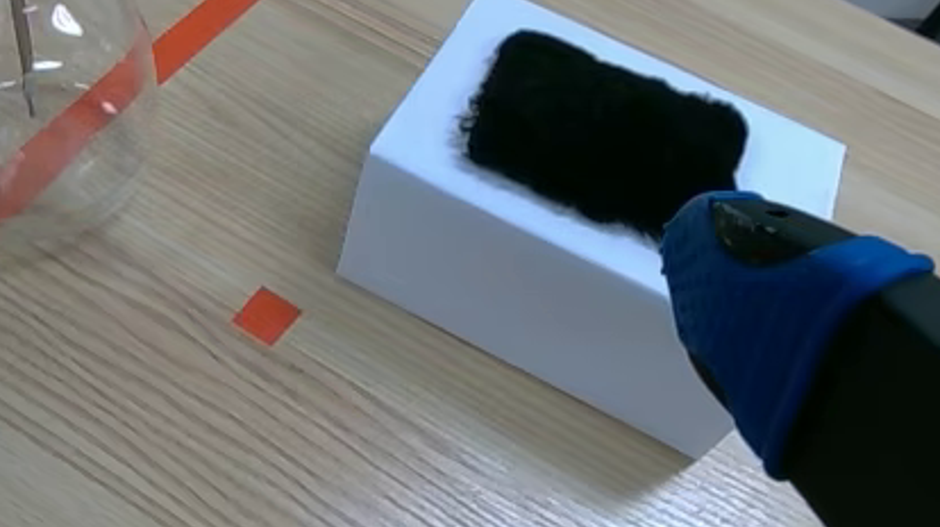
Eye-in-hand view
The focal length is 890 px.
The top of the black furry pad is 9.0 cm above the tabletop.
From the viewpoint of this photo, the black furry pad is 30.3 cm away.
